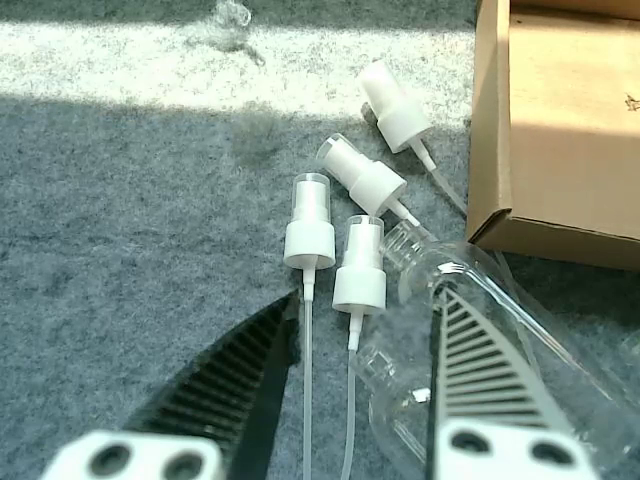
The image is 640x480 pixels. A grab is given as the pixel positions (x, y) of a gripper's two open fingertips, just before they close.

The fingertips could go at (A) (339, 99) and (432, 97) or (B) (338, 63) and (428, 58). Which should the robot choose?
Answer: A

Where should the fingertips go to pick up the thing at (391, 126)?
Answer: [[356, 140], [431, 107]]

